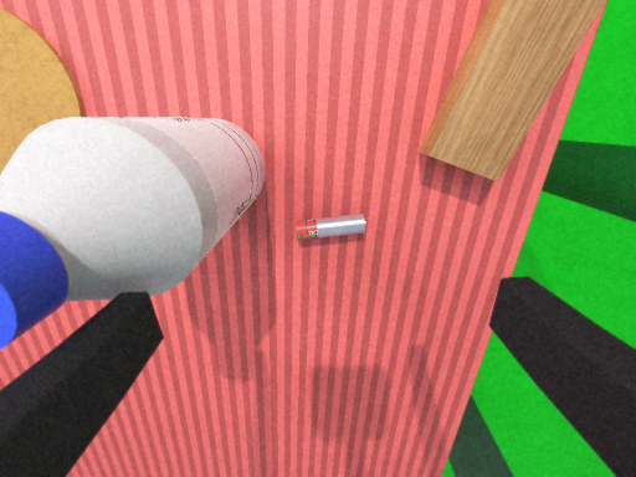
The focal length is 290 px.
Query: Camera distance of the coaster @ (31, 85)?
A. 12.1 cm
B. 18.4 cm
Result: B
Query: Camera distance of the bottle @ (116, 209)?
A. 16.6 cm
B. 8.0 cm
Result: B
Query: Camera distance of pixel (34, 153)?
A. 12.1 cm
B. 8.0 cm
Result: B
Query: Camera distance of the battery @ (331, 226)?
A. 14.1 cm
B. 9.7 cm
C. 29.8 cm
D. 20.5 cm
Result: D
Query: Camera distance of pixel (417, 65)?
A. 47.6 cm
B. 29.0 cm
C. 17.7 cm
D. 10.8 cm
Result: C
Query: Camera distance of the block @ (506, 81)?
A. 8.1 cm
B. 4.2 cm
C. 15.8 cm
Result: C
